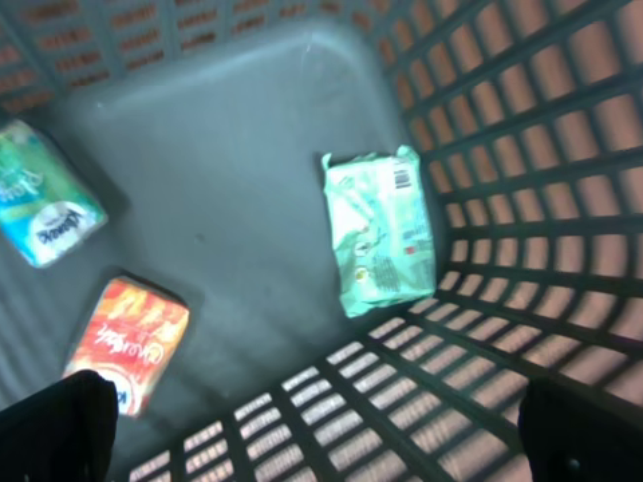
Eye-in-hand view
Prompt: What's the spatial distance between the surface at (307, 147) and the surface at (516, 192) (inches)? Leave out the unit.
Response: 5.8

Prompt: Is the surface at (516, 192) nearer the camera than the surface at (452, 244), or is it the reverse?
Response: surface at (516, 192)

Prompt: how far away is the surface at (117, 252) from the camera in this shot
(Unit: inches) Leave out the unit.
Response: 11.3

Prompt: Please report the distance between the lens and the surface at (134, 442). (Unit: inches) Leave out the unit.
Response: 11.3

Prompt: Looking at this photo, what's the depth of the surface at (307, 147) (inches)? Leave out the unit.
Response: 12.9

